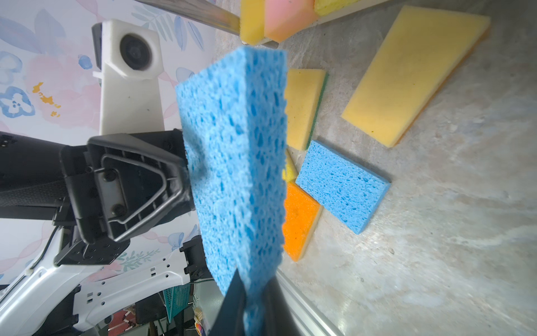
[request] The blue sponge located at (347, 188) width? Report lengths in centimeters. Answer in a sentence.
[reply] Measured across, the blue sponge located at (347, 188) comes to 7.4 centimeters.
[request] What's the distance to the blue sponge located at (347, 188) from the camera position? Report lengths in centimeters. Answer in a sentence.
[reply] Looking through the camera, the blue sponge located at (347, 188) is about 25.4 centimeters away.
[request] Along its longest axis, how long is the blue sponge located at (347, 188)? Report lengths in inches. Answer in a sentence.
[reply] The real-world length of the blue sponge located at (347, 188) comes to approximately 4.7 inches.
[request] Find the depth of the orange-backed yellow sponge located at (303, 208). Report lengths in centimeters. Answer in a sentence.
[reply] From the lens, the orange-backed yellow sponge located at (303, 208) is about 31.0 centimeters away.
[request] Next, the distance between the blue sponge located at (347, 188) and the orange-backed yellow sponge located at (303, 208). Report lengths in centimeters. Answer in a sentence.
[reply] From the blue sponge located at (347, 188) to the orange-backed yellow sponge located at (303, 208) it is 8.1 centimeters.
